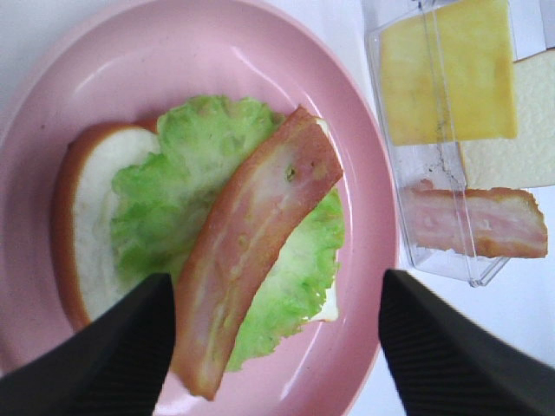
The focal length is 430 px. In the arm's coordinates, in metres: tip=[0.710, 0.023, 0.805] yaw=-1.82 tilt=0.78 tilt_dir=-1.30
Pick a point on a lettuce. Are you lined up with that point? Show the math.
Lettuce: at (166, 194)
Where the gripper would land if it went straight down: (186, 273)
Gap right in the picture ~ -0.005 m
Gap up in the picture ~ 0.029 m
Picture right, in the arm's axes = (cos(yaw), sin(yaw)) = (cos(-1.82), sin(-1.82)) = (-0.247, -0.969)
Picture up, in the arm's axes = (-sin(yaw), cos(yaw)) = (0.969, -0.247)
Move = gap right * picture right + gap up * picture up = -0.005 * (-0.247, -0.969) + 0.029 * (0.969, -0.247) = (0.029, -0.002) m
Target = tip + move = (0.710, 0.023) + (0.029, -0.002) = (0.739, 0.021) m
Distance to move = sqrt(0.029**2 + (-0.002)**2) = 0.029 m
Lined up (within 0.02 m)? 0.029 >= 0.02, so no
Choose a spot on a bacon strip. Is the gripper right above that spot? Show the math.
Bacon strip: at (278, 185)
Where the gripper would land if it went straight down: (186, 273)
Gap right in the picture ~ 0.044 m
Gap up in the picture ~ 0.033 m
Picture right, in the arm's axes = (cos(yaw), sin(yaw)) = (cos(-1.82), sin(-1.82)) = (-0.247, -0.969)
Picture up, in the arm's axes = (-sin(yaw), cos(yaw)) = (0.969, -0.247)
Move = gap right * picture right + gap up * picture up = 0.044 * (-0.247, -0.969) + 0.033 * (0.969, -0.247) = (0.021, -0.051) m
Target = tip + move = (0.710, 0.023) + (0.021, -0.051) = (0.731, -0.028) m
Distance to move = sqrt(0.021**2 + (-0.051)**2) = 0.055 m
Lined up (within 0.02 m)? 0.055 >= 0.02, so no
